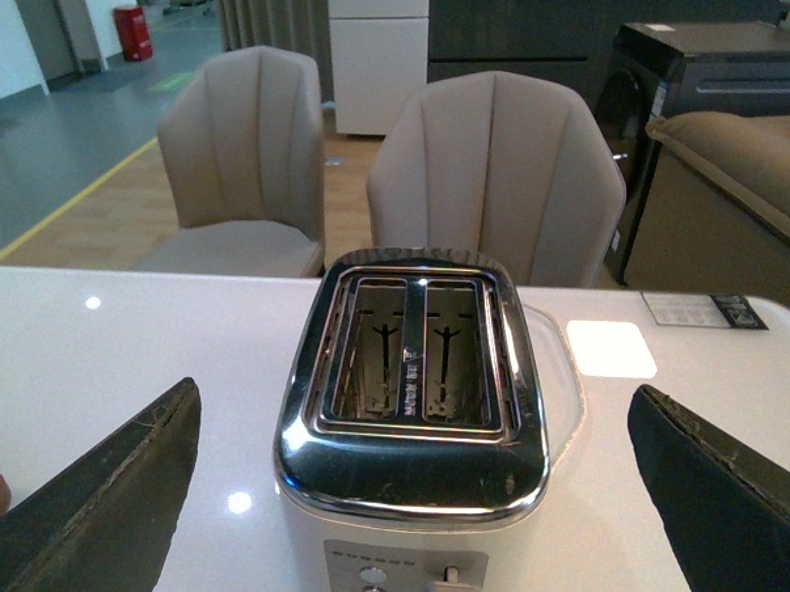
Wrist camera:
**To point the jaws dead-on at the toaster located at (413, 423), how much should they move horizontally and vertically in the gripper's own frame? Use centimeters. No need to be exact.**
Move the gripper 1 centimeter to the right and 14 centimeters down.

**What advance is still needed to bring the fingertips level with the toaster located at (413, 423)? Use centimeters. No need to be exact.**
13 centimeters from the fingertips.

